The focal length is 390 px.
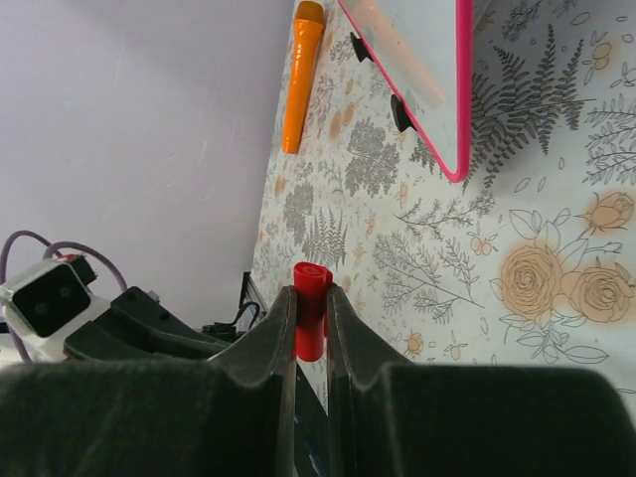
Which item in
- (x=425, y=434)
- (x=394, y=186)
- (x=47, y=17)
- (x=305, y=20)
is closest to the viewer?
(x=425, y=434)

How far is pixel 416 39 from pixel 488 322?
0.588ft

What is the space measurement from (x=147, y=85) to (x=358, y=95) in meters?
0.539

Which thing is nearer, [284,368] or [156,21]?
[284,368]

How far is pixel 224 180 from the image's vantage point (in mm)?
890

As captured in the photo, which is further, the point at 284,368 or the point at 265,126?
the point at 265,126

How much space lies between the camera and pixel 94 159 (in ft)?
2.614

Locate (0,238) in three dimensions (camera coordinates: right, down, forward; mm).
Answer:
(-642, -10, 779)

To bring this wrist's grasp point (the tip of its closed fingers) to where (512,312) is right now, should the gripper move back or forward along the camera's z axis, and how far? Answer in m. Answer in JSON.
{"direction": "forward", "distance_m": 0.082}

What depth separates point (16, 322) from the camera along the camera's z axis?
264 mm

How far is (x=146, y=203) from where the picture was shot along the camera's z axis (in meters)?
0.849

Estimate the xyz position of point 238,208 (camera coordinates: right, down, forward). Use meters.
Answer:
(-0.186, -0.081, 0.917)

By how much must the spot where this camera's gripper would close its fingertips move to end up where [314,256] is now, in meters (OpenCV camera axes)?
(-0.004, 0.000, 0.399)

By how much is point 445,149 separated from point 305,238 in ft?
1.219

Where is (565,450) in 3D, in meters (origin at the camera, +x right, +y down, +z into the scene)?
(0.019, 0.016, 0.030)

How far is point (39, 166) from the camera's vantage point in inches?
30.19

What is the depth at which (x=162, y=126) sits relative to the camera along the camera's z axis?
2.705 ft

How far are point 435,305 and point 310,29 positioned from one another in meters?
0.494

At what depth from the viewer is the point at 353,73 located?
0.489m

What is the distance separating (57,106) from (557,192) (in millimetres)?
875

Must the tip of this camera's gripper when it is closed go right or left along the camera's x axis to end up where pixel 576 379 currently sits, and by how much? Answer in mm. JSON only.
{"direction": "right", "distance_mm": 24}

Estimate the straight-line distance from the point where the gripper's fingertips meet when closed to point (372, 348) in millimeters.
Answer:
64

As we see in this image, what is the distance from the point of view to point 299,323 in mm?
146

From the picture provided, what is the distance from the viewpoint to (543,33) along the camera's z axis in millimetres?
231

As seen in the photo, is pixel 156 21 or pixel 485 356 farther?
pixel 156 21

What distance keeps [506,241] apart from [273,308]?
0.592 ft

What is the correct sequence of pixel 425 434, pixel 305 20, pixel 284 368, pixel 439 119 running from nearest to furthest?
pixel 425 434 < pixel 284 368 < pixel 439 119 < pixel 305 20
